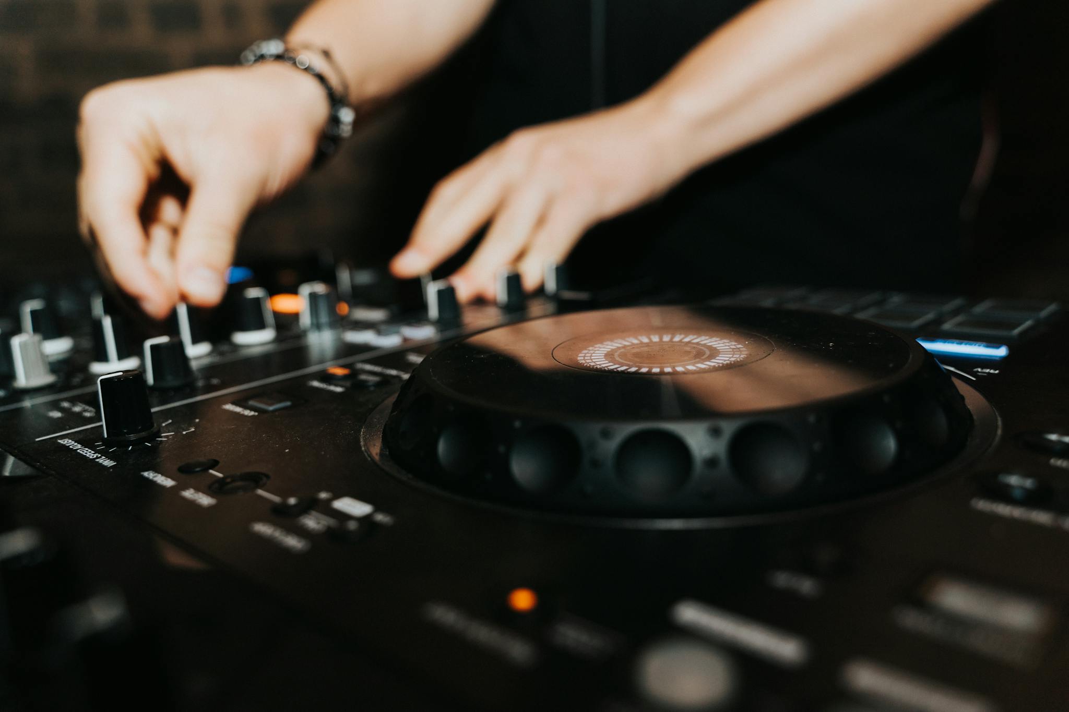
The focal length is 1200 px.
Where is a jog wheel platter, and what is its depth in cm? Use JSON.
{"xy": [679, 413], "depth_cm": 28.3}
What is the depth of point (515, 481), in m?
0.282
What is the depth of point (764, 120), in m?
0.584
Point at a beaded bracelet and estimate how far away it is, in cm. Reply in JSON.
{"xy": [334, 95], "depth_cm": 57.6}
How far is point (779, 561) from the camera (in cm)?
26.1
